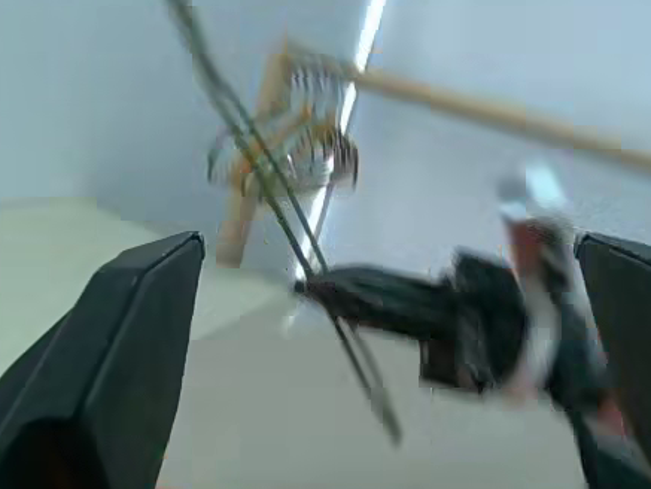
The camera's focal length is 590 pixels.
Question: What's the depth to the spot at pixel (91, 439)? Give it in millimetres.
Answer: Approximately 65 mm

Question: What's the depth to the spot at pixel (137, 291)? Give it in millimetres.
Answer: Approximately 77 mm

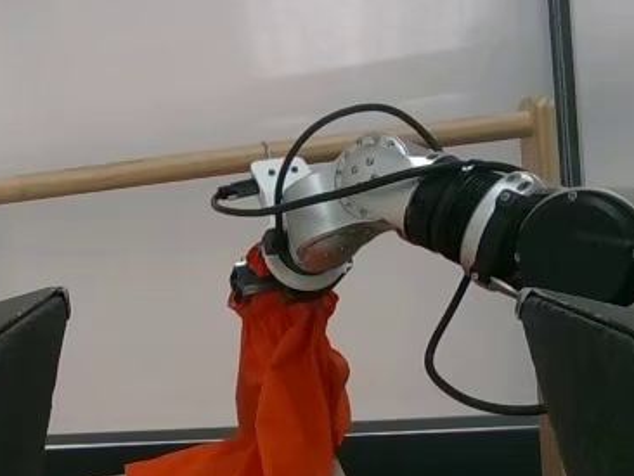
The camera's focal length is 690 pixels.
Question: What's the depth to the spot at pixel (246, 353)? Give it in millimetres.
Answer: Approximately 594 mm

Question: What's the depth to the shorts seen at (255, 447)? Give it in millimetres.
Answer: Approximately 557 mm

